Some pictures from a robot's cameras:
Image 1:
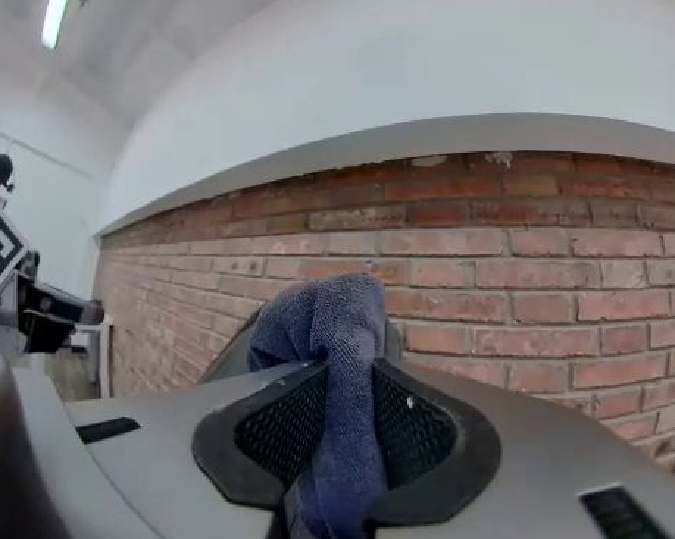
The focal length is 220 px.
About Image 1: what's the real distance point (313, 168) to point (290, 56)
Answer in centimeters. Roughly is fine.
37
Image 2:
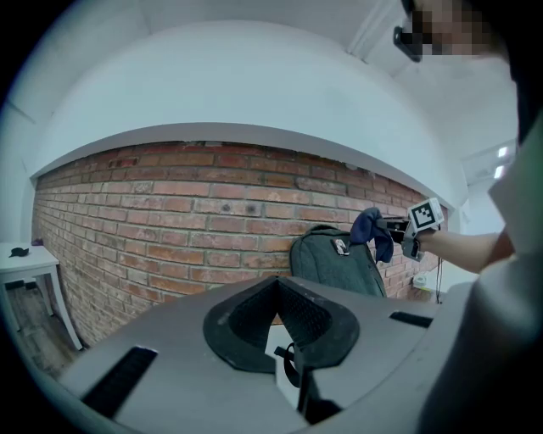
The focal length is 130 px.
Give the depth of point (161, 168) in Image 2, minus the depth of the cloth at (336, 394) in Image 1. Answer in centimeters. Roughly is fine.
28
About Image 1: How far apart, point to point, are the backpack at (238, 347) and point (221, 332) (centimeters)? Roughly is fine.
32
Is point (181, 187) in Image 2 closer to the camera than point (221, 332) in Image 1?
yes
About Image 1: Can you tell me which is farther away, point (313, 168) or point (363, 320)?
point (313, 168)
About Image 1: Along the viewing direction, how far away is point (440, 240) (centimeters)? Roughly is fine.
39
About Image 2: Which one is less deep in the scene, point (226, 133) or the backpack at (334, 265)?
backpack at (334, 265)
